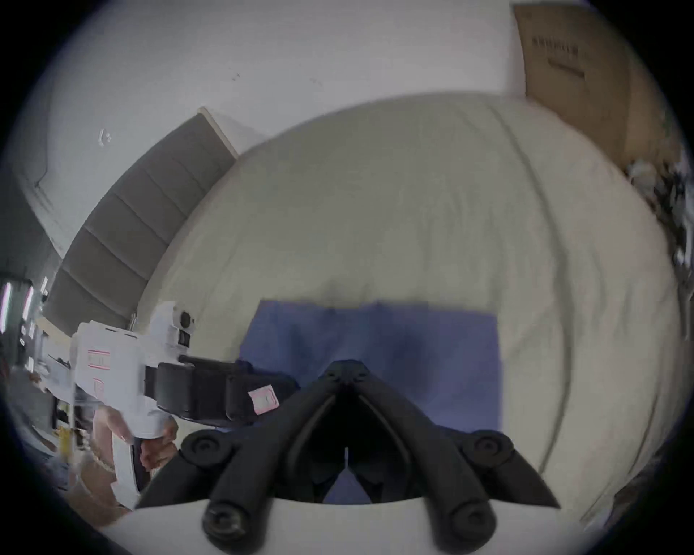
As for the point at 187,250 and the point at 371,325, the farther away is the point at 187,250.
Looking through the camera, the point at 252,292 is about 10.3 inches away.
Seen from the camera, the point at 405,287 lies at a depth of 7.7 inches.
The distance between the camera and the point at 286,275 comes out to 10.1 inches.
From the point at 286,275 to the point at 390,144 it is 13.2 inches.
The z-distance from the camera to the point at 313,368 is 7.0 inches.
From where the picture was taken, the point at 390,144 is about 14.1 inches away.
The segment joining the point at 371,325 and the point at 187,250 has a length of 21.4 inches.
